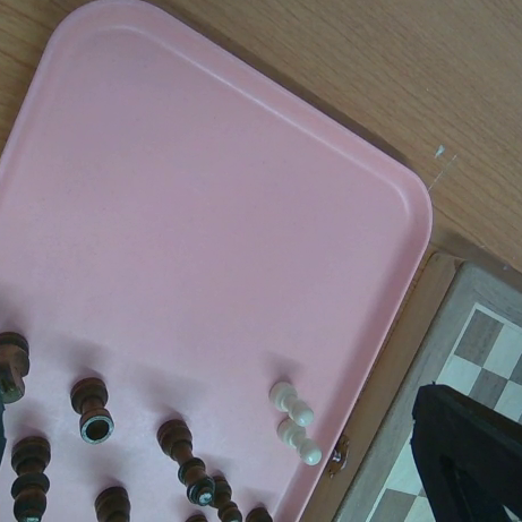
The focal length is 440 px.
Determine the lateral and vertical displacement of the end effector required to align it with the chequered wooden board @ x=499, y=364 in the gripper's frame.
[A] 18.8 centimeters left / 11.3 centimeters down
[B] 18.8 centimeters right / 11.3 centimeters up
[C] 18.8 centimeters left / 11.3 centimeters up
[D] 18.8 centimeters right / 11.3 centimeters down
D

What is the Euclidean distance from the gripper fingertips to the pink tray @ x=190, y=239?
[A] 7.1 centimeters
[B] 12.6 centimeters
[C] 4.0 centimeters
B

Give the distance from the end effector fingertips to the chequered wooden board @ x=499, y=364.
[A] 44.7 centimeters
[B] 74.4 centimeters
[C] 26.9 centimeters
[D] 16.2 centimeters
C

